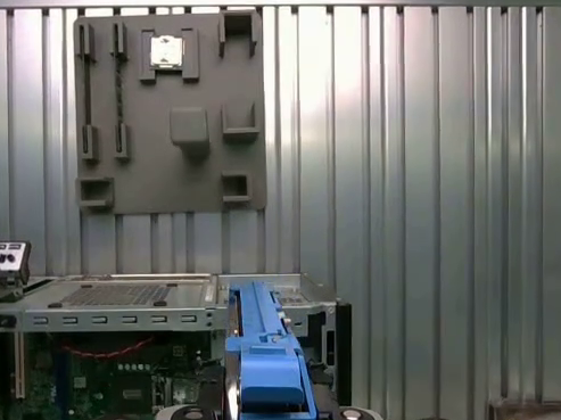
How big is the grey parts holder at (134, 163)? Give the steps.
Real size ≈ 21.4 cm
Opposite edges: (166, 16), (172, 212)
Size in pixels = √((172 − 166)² + (212 − 16)²) = 196 px
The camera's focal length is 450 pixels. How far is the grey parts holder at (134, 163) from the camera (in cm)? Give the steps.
Depth = focal length × real size ÷ size in pixels = 450 × 21.4 ÷ 196 = 49.1 cm
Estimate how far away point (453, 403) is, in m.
0.51
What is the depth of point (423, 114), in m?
0.51
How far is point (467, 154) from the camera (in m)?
0.51
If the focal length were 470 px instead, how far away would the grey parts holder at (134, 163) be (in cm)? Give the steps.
Depth = focal length × real size ÷ size in pixels = 470 × 21.4 ÷ 196 = 51.3 cm
